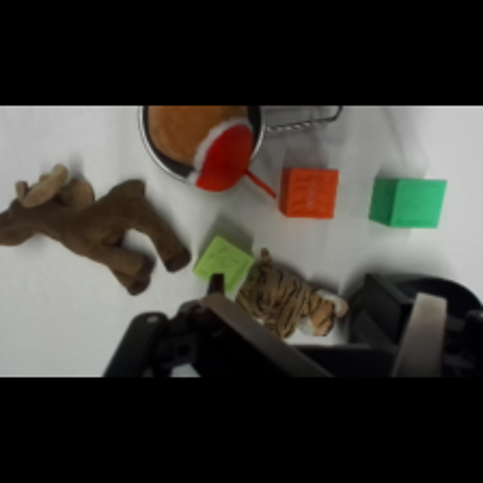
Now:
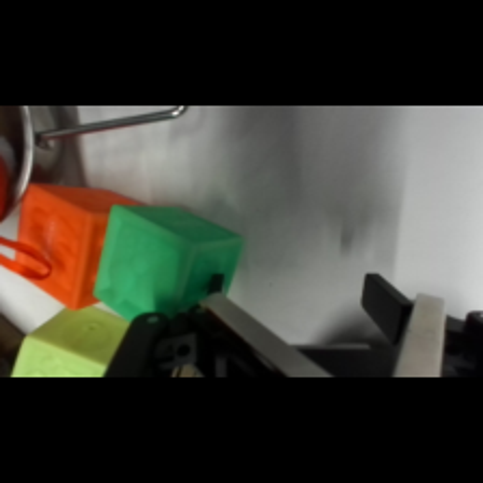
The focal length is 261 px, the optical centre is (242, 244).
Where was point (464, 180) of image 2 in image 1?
[447, 184]
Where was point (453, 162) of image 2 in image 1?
[443, 174]
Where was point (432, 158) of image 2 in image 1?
[432, 170]
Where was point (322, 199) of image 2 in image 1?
[372, 184]
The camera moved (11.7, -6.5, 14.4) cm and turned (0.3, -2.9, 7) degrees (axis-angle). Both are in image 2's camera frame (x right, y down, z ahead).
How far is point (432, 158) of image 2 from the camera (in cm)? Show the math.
Same point in image 1: (432, 170)
Lens distortion: small
Corrected for the turn = (432, 170) rotated by (-0.3, 2.9, -7) degrees = (442, 144)
Shift in y = 144 - 158 = -14 px
Pixels from centre = 144 - 244 = -100 px
Depth = (focal length * move down - pixels from centre * move ahead) / shift = (261 * (-6.5) - (-100) * 14.4) / (-14) = (-1696.5 - (-1440)) / (-14) = -256.5 / (-14) = 18.3 cm
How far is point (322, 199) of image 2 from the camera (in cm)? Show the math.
Same point in image 1: (372, 184)
Lens distortion: small
Corrected for the turn = (372, 184) rotated by (-0.3, 2.9, -7) degrees = (380, 167)
Shift in x = 380 - 322 = 58 px
Pixels from centre = 380 - 242 = 138 px
Depth = (focal length * move right - pixels from centre * move ahead) / shift = (261 * 11.7 - 138 * 14.4) / 58 = (3053.7 - 1987.2) / 58 = 1066.5 / 58 = 18.4 cm
